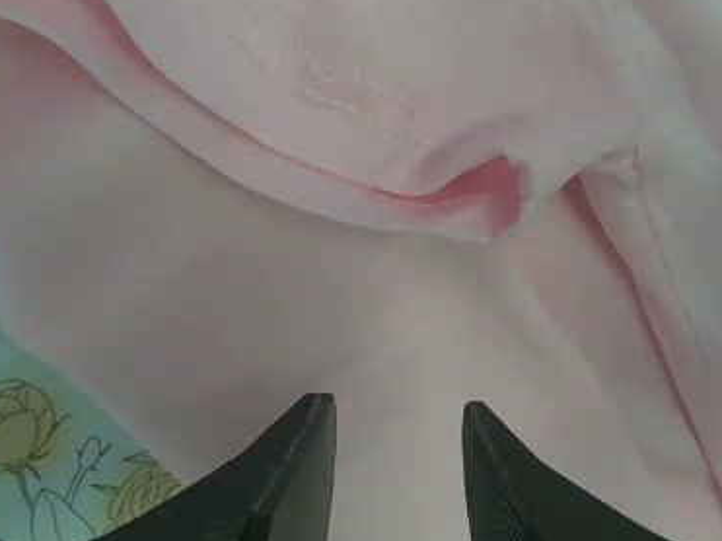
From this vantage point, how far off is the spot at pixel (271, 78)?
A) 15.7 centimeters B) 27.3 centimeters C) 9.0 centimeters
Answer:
A)
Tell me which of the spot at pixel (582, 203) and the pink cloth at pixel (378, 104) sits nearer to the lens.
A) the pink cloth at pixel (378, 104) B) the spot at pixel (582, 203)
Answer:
A)
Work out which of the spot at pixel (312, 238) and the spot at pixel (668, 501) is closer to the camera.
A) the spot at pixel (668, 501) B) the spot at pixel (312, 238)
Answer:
B)
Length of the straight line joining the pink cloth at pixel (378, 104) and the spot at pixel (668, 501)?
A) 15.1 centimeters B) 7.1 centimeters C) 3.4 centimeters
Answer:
A)
